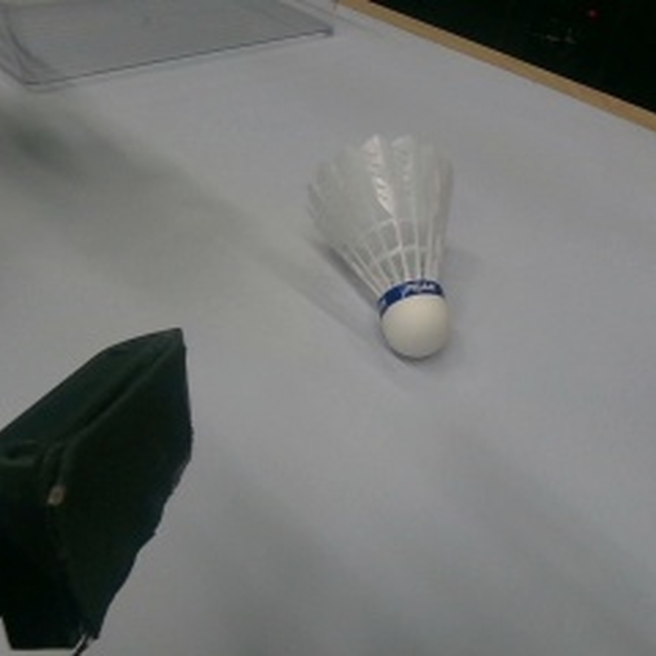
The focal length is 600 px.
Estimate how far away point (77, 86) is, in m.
0.362
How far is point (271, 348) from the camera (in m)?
0.224
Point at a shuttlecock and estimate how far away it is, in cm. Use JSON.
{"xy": [392, 233], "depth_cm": 22.6}
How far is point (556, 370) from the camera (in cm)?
23.4
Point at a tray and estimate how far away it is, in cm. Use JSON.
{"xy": [146, 28], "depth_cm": 44.4}
